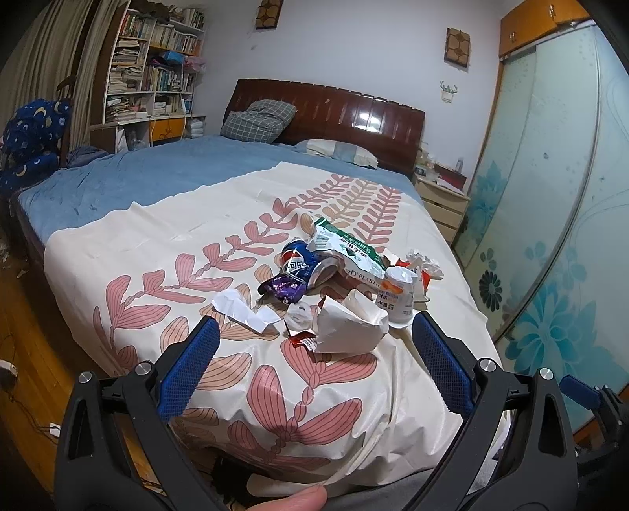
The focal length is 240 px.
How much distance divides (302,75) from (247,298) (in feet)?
7.202

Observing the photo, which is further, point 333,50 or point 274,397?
point 333,50

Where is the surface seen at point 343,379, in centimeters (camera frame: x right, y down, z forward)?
(2.8, 12.0, 20.6)

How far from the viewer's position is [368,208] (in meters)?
0.834

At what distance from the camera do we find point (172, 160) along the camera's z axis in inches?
37.37

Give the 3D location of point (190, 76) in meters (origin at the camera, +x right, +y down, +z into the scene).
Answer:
(-1.287, -1.828, 1.772)

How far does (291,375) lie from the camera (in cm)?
20.3

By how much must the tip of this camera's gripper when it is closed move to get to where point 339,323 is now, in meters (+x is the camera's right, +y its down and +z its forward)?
(0.023, 0.030, 0.081)

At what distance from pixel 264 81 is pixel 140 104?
1154 millimetres

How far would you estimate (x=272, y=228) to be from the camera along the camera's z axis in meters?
0.543

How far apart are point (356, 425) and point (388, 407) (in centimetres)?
3.6

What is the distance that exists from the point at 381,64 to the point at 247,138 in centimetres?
133.7

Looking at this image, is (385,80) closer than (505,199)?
No

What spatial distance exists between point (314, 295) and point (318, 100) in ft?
6.472

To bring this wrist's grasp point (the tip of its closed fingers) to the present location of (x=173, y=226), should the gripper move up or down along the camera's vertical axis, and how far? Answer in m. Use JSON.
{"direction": "up", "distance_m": 0.091}

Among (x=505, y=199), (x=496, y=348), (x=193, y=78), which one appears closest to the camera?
(x=496, y=348)

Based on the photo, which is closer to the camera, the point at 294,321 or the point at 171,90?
the point at 294,321

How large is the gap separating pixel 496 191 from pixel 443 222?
21.00 inches

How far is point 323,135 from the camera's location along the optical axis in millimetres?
1839

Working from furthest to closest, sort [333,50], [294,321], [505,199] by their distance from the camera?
[333,50], [505,199], [294,321]

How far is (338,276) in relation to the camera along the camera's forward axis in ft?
1.308

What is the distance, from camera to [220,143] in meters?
1.440

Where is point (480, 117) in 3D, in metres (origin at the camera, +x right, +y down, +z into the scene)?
(1.493, -1.214, 1.534)

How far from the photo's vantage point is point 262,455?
0.597 feet

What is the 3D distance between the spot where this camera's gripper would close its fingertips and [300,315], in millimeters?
157

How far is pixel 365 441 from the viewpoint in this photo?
162 millimetres

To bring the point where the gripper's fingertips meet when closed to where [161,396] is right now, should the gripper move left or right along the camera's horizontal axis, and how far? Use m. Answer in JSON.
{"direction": "left", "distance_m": 0.049}
